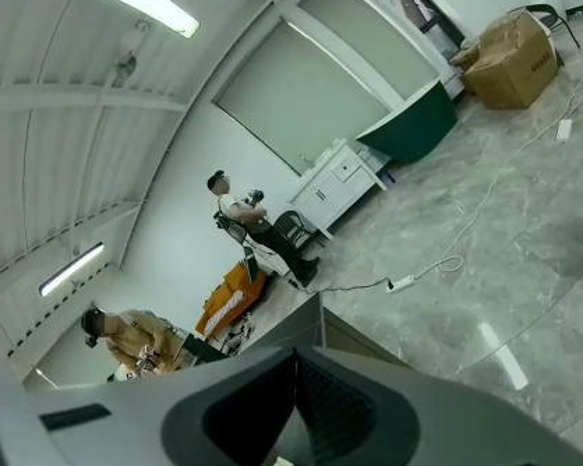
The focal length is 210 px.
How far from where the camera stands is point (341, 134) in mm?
2826

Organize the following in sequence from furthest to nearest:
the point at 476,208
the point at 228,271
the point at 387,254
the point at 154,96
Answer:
the point at 228,271
the point at 154,96
the point at 387,254
the point at 476,208

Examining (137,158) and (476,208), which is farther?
(137,158)

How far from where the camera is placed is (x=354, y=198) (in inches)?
100.35

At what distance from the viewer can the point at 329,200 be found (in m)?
2.589

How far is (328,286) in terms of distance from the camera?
2033 millimetres

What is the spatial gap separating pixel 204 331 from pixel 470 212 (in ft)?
14.514

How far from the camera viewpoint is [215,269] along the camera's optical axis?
3.847m

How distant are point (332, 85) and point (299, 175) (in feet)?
4.513

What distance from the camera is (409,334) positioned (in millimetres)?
986

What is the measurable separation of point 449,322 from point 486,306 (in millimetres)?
196

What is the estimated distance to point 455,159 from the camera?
1.638 m

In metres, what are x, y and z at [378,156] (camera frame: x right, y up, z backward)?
(1.223, 1.084, -2.758)

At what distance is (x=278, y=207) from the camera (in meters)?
3.297

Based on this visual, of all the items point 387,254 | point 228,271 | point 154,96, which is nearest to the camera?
point 387,254

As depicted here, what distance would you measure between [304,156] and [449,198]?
207.1 cm

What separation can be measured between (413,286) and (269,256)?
229.5 cm

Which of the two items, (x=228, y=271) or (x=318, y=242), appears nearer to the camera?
(x=318, y=242)

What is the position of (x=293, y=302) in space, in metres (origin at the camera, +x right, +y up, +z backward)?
(0.023, -0.825, -2.425)

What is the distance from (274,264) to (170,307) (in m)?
3.062

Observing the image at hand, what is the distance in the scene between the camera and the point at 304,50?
2.445m

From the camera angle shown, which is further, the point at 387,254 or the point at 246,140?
the point at 246,140

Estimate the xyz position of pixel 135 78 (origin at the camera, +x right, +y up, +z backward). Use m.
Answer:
(-1.667, 1.668, -1.680)
